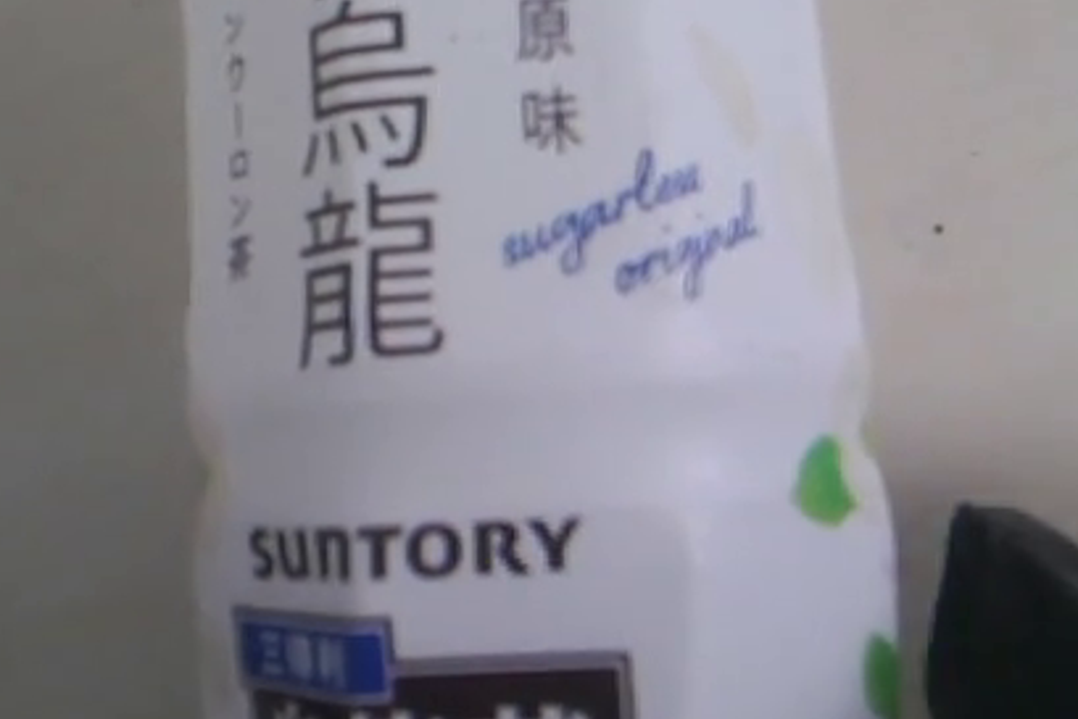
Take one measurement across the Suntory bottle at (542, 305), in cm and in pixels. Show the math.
True size: about 5.9 cm
Edge pixels: (189, 315), (860, 297)
Apparent size = sqrt((860 - 189)^2 + (315 - 297)^2) = 671 px
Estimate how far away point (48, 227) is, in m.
0.17
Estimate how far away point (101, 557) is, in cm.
16.1
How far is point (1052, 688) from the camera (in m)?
0.10
